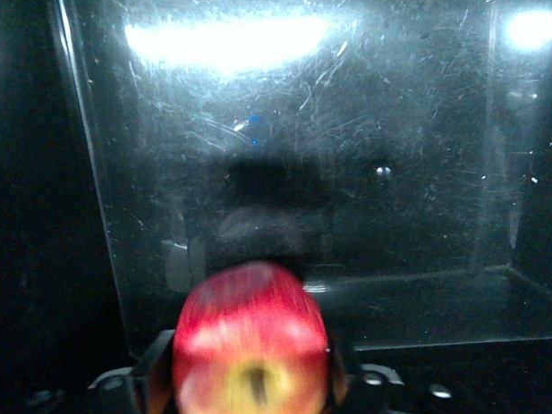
1. Give the depth of the spot at (145, 138) relative to the camera. [mm] No need to be exact.
172
2. Which of the spot at (386, 75) and the spot at (220, 325) is the camera farther from?
spot at (386, 75)
3. how far the spot at (198, 240) from the spot at (94, 384)
[mm] No need to be exact.
90
4. What depth would a depth sensor at the camera report for the spot at (94, 384) (mm)? No need to be exact.
109
